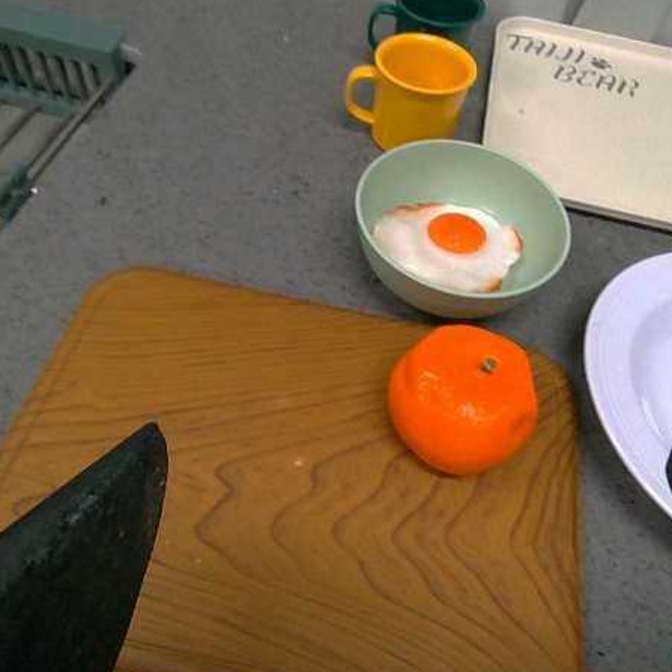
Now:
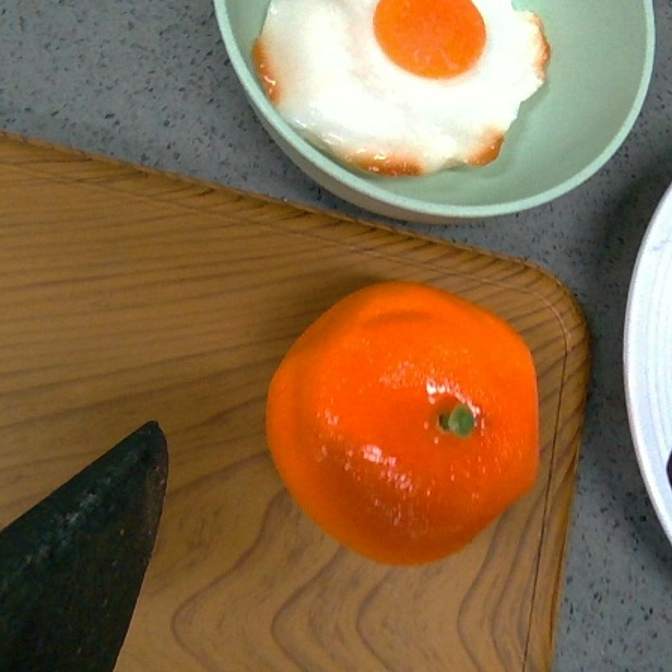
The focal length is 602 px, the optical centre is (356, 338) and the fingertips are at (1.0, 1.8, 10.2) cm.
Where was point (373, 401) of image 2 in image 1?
[446, 362]
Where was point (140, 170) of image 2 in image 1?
[309, 301]
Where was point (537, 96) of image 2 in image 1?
[518, 262]
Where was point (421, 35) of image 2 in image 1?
[452, 236]
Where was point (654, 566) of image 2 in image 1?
[647, 534]
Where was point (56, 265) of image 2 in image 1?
[268, 341]
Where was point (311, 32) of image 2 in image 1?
[396, 235]
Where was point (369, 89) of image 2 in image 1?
[427, 259]
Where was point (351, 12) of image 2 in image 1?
[415, 228]
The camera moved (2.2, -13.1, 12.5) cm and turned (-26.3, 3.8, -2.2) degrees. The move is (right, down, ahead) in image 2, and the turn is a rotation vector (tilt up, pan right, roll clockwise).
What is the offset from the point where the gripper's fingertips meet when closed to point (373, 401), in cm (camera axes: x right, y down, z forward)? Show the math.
In image 1: (446, 362)
Lens distortion: small
Corrected for the turn = (446, 362) rotated by (26.3, -3.8, 2.2) degrees = (416, 74)
Parallax in y = 74 - 401 = -327 px
Pixels from centre = 74 - 338 = -264 px
Depth = (focal length · move down - pixels from centre · move ahead) / parallax = (602 · (-13.1) - (-264) · 12.5) / (-327) = (-7886.2 - (-3300)) / (-327) = -4586.2 / (-327) = 14.0 cm
Right of the camera = (x - centre x) · depth / focal length = (373 - 356) · 14.0 / 602 = 0.4 cm
Down from the camera = (y - centre y) · depth / focal length = (401 - 338) · 14.0 / 602 = 1.5 cm
Offset = (right, down, depth) - fingertips = (0.4, 1.5, 14.0) - (1.0, 1.8, 10.2) = (-0.6, -0.3, 3.8) cm
Between the fingers? no
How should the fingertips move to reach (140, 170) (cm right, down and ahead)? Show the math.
In image 1: (309, 301)
Lens distortion: small
Corrected for the turn = (309, 301) rotated by (26.3, -3.8, 2.2) degrees = (265, -12)
Parallax in y = -12 - 170 = -182 px
Pixels from centre = -12 - 338 = -350 px
Depth = (focal length · move down - pixels from centre · move ahead) / parallax = (602 · (-13.1) - (-350) · 12.5) / (-182) = (-7886.2 - (-4375)) / (-182) = -3511.2 / (-182) = 19.3 cm
Right of the camera = (x - centre x) · depth / focal length = (140 - 356) · 19.3 / 602 = -6.9 cm
Down from the camera = (y - centre y) · depth / focal length = (170 - 338) · 19.3 / 602 = -5.4 cm
Offset = (right, down, depth) - fingertips = (-6.9, -5.4, 19.3) - (1.0, 1.8, 10.2) = (-7.9, -7.2, 9.1) cm
Between the fingers? no
